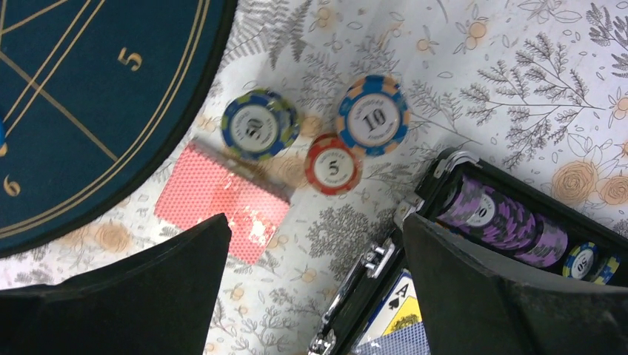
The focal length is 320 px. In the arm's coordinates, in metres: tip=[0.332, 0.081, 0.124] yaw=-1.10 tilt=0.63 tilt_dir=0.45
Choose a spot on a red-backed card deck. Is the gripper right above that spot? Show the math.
Red-backed card deck: pixel (208, 191)
Spot straight below the gripper: (314, 182)
Gap right in the picture: about -0.083 m
Gap up in the picture: about -0.013 m
Picture right, in the arm's axes = (cos(yaw), sin(yaw)) = (cos(-1.10), sin(-1.10)) = (0.454, -0.891)
Picture up, in the arm's axes = (-sin(yaw), cos(yaw)) = (0.891, 0.454)
Move = gap right * picture right + gap up * picture up = -0.083 * (0.454, -0.891) + (-0.013) * (0.891, 0.454) = (-0.049, 0.068) m
Target = tip + move = (0.332, 0.081) + (-0.049, 0.068) = (0.283, 0.149) m
Distance to move = sqrt((-0.049)^2 + 0.068^2) = 0.084 m
Lined up (within 0.02 m)? 0.084 >= 0.02, so no
